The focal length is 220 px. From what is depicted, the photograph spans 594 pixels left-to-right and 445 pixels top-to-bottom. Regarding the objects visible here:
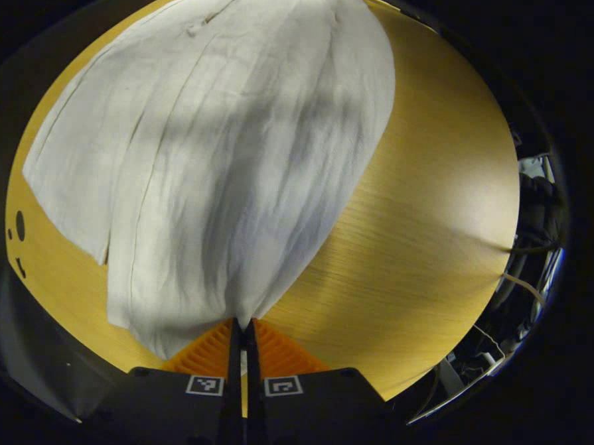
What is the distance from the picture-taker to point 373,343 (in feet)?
0.47

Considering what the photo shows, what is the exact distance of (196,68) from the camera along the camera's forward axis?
4.17 inches

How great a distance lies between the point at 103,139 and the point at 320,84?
17.7cm

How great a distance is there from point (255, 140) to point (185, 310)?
0.14m

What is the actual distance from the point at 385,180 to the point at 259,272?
0.10 m

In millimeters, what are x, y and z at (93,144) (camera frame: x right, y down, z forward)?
(-166, -81, 106)

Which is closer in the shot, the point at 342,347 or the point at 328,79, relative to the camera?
the point at 328,79

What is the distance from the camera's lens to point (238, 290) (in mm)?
123

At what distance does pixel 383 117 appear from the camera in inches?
4.73

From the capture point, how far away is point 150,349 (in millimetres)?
123

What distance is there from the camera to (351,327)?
0.451 feet

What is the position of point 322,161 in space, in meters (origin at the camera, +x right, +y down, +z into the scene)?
(0.017, -0.040, 0.120)

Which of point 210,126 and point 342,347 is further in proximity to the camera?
point 342,347

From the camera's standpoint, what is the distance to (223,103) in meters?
0.11

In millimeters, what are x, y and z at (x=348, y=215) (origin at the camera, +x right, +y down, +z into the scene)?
(32, -5, 129)

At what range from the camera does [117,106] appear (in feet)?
0.34

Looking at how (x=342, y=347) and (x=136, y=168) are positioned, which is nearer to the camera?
(x=136, y=168)

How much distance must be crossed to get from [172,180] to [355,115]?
12.7cm

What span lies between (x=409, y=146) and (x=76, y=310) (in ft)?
1.25

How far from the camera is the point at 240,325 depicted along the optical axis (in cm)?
12.2

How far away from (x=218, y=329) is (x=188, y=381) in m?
0.06
